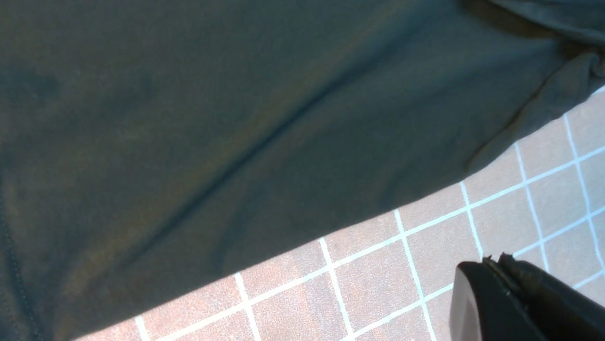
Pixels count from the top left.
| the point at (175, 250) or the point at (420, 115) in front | The point at (175, 250) |
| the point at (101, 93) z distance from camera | 8.5 inches |
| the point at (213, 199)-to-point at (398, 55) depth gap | 1.8 inches |
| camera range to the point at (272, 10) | 9.8 inches |
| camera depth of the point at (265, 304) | 9.4 inches |
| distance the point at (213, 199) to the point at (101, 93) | 2.7 inches |
